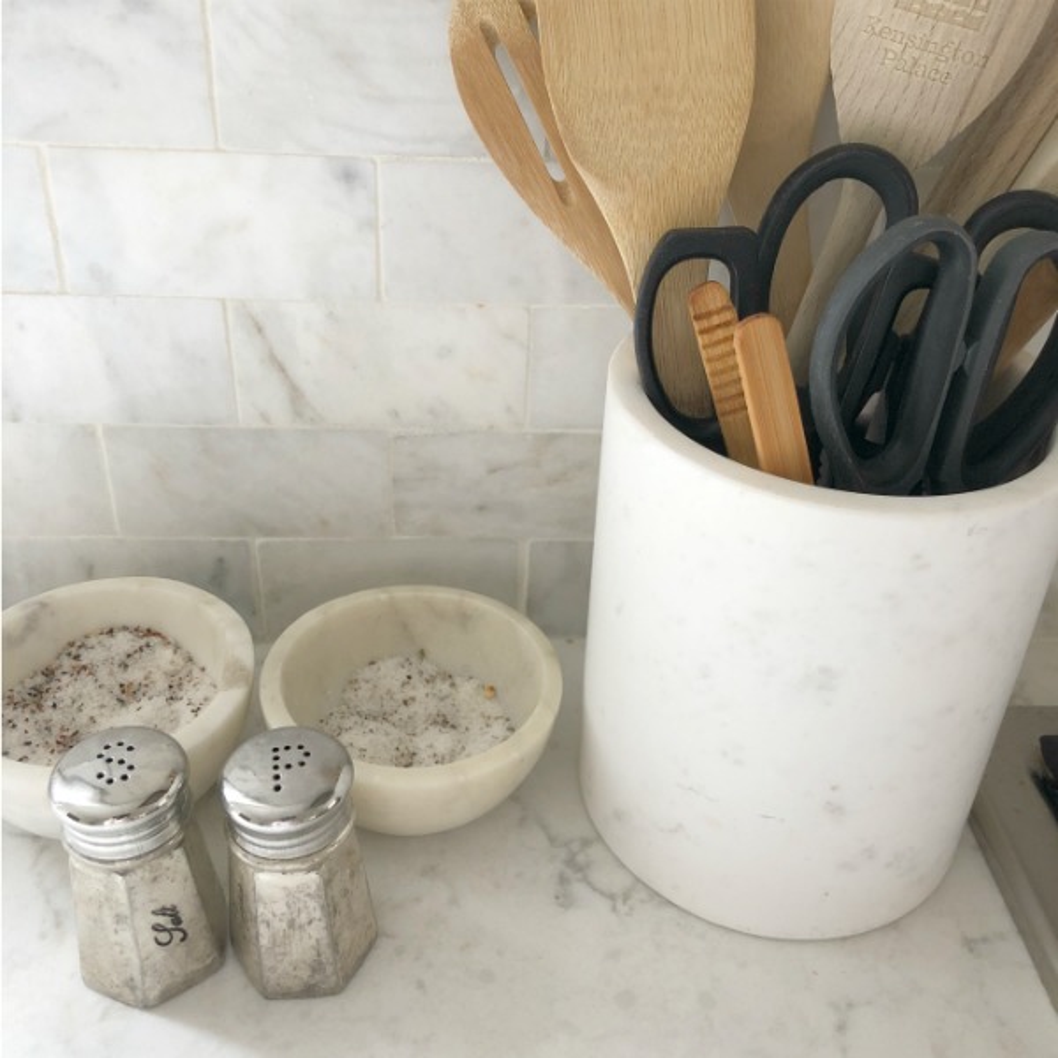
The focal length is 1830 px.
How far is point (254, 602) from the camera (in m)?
0.722
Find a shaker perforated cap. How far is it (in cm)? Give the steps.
Location: (120, 792)
Opposite edges: (62, 824), (186, 757)
Size in pixels = √((186 - 62)² + (824 - 757)²) = 141 px
Real size ≈ 4.1 cm
Distance = focal length × real size / size in pixels = 1830 × 4.1 / 141 = 53.2 cm
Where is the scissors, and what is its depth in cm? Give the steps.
Location: (757, 256)
Opposite edges: (640, 369), (877, 147)
Size in pixels = √((877 - 640)² + (369 - 147)²) = 325 px
Real size ≈ 9.5 cm
Distance = focal length × real size / size in pixels = 1830 × 9.5 / 325 = 53.5 cm
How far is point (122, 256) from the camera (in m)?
0.629
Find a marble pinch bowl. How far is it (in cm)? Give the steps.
Location: (447, 646)
Opposite edges: (277, 639), (545, 741)
Size in pixels = √((545 - 277)² + (741 - 639)²) = 287 px
Real size ≈ 10.3 cm
Distance = focal length × real size / size in pixels = 1830 × 10.3 / 287 = 65.7 cm
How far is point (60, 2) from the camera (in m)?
0.578
